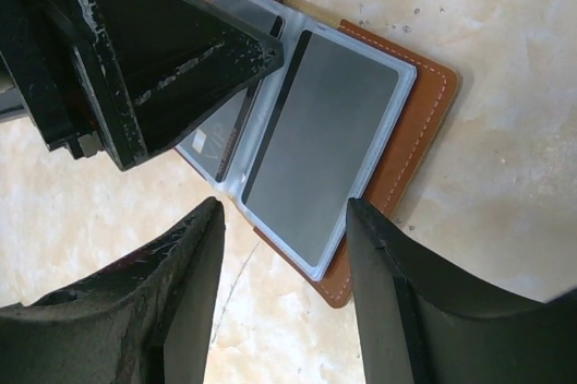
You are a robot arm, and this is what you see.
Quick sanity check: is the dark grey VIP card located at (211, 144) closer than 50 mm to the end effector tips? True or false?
False.
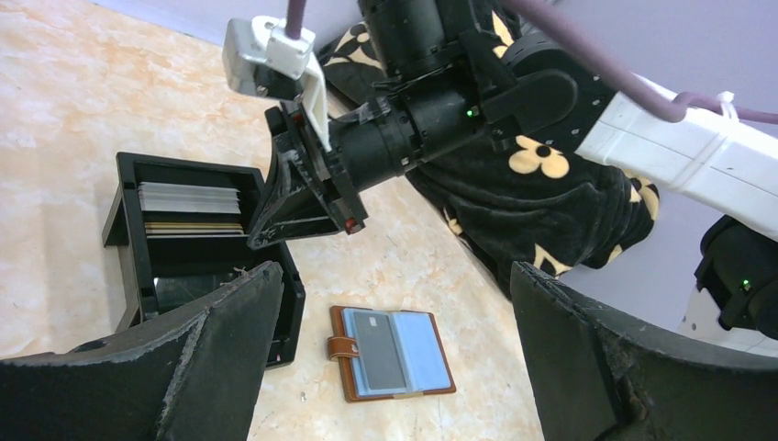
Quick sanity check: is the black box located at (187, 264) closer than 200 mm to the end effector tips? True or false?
False.
